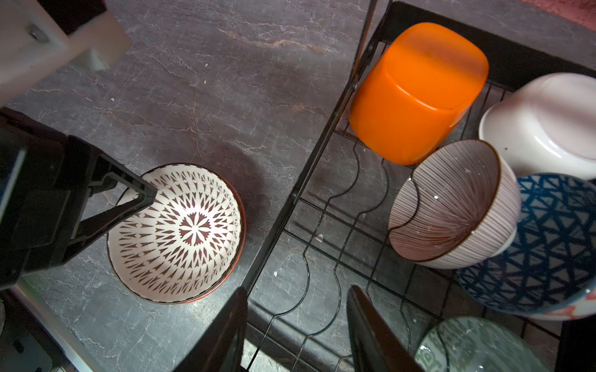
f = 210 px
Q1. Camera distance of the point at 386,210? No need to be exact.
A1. 0.25 m.

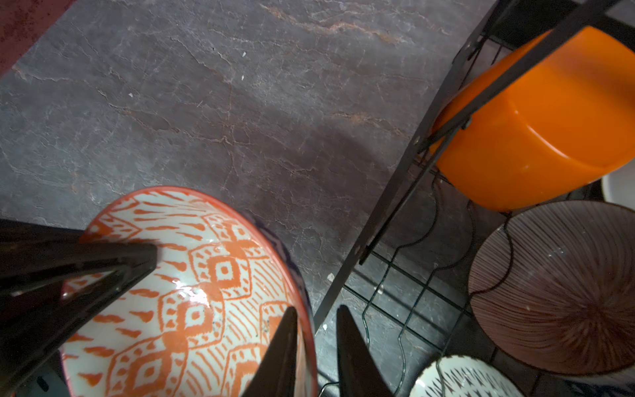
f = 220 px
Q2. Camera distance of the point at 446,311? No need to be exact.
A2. 0.21 m.

